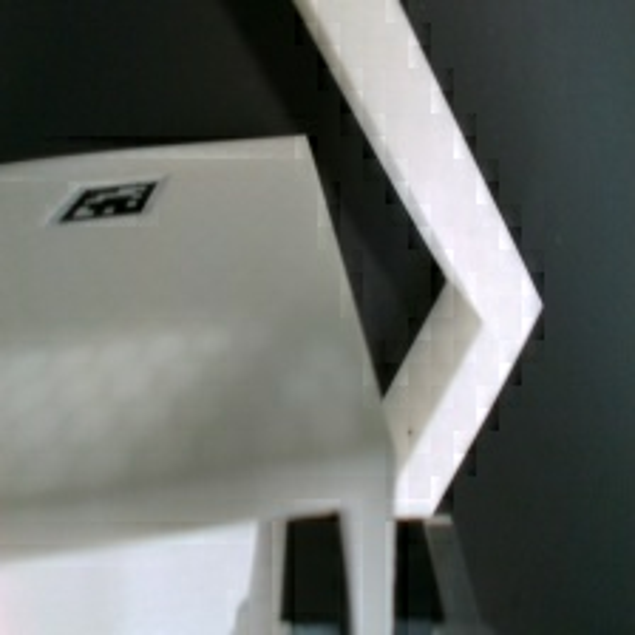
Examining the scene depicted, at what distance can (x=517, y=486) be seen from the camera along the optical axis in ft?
0.783

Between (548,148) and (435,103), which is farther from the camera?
(548,148)

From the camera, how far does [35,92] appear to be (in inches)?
6.04

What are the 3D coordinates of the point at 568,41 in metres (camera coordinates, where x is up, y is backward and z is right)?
(0.066, -0.194, 0.106)

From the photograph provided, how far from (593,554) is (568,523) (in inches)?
1.03

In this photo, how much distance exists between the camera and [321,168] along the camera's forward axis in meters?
0.182

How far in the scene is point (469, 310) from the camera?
7.22 inches

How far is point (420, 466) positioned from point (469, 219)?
0.059 m

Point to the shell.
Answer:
(171, 341)

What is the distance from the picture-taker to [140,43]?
15.8 centimetres

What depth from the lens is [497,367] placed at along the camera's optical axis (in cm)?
18.2

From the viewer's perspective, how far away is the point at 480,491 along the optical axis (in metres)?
0.233

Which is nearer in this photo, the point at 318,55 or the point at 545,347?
the point at 318,55

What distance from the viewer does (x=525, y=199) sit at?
20.5 centimetres

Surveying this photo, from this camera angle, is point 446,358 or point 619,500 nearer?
point 446,358

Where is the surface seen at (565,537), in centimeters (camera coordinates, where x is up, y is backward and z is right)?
(-7.2, -25.4, 13.8)

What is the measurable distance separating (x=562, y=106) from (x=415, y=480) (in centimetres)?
11.5

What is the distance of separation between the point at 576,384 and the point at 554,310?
1.23 inches
